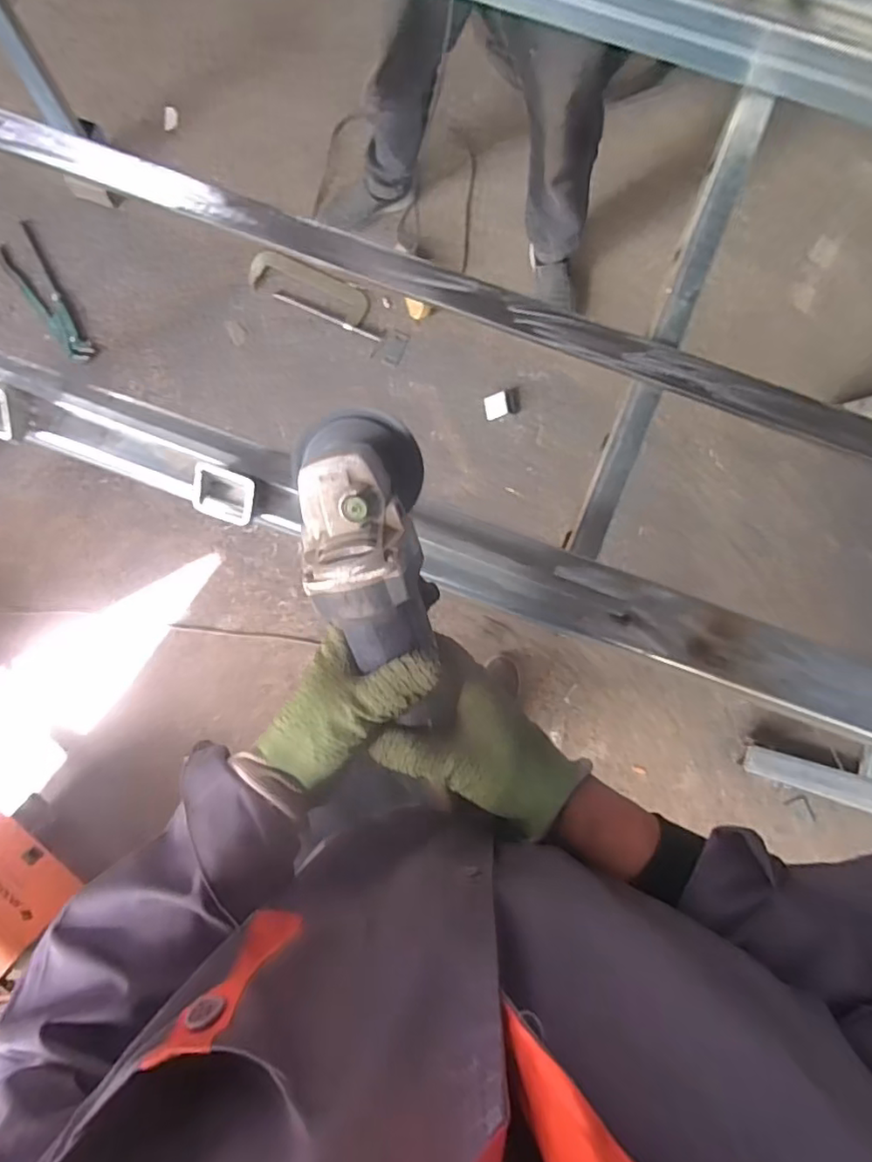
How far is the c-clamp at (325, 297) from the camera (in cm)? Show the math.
Opposite edges: (248, 273), (383, 334)
True size ≈ 38.7 cm
Apparent size = sqrt((383 - 248)^2 + (334 - 273)^2) = 148 px
Focal length ≈ 600 px
Distance = focal length * true size / apparent size = 600 * 38.7 / 148 = 156.9 cm
